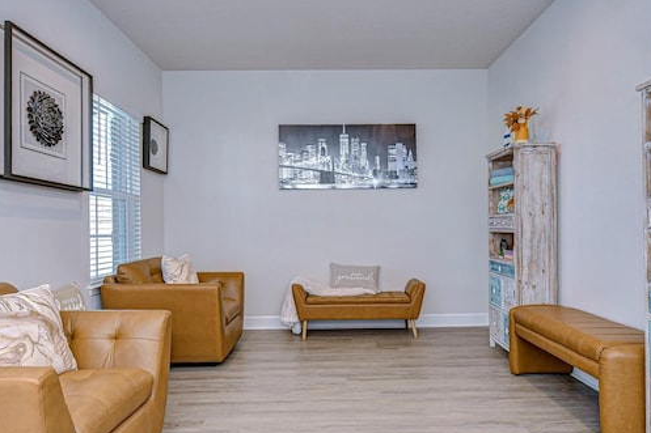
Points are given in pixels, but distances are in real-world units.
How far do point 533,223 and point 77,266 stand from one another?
349 cm

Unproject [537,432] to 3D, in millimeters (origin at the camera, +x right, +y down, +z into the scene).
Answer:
(1183, 1204, 2499)

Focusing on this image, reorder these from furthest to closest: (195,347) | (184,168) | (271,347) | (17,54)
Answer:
(184,168) → (271,347) → (195,347) → (17,54)

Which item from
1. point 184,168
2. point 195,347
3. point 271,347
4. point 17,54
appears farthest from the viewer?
point 184,168

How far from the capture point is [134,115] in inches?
171

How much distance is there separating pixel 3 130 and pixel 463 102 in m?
4.34

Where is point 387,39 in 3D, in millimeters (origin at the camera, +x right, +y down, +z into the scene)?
(581, -1667, 4223)

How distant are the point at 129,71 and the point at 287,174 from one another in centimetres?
187

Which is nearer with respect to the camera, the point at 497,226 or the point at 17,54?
the point at 17,54

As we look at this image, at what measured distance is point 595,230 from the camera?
122 inches

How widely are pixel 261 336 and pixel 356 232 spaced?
5.05 feet

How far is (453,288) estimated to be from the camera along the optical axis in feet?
16.7

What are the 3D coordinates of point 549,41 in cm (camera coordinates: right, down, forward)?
(185, -145, 368)

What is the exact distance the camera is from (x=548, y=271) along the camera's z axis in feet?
11.5

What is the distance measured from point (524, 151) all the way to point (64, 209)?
136 inches

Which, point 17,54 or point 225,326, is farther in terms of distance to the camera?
point 225,326

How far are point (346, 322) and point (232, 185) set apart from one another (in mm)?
2020

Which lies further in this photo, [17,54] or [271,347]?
[271,347]

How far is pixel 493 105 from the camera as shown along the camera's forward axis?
16.3 ft

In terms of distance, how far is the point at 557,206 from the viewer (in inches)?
141

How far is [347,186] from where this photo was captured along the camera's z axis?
508 centimetres

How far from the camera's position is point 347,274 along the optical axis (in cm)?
490

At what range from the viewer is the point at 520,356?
3.37m
